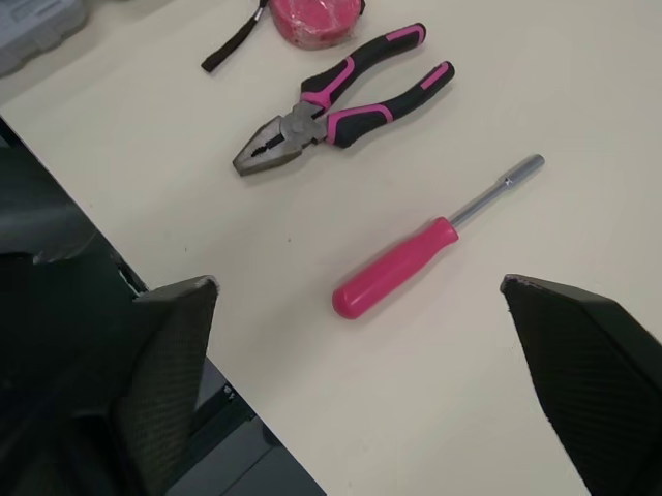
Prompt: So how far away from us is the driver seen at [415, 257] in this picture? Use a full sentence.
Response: The z-distance from the camera to the driver seen at [415, 257] is 23.2 cm.

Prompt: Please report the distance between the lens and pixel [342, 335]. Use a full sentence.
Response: By my estimate, pixel [342, 335] is 23.8 cm from the camera.

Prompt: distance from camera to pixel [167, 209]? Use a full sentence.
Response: Looking through the camera, pixel [167, 209] is about 23.5 cm away.

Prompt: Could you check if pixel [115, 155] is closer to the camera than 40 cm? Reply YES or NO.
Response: YES

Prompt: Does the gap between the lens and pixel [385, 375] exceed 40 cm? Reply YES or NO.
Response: NO

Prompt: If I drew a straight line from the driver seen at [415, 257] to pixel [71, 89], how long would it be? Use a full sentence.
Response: The distance separating the driver seen at [415, 257] and pixel [71, 89] is roughly 22.4 cm.

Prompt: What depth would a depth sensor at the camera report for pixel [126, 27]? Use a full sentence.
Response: Pixel [126, 27] is at a depth of 24.3 cm.

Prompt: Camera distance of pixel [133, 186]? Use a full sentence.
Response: Pixel [133, 186] is at a depth of 23.4 cm.

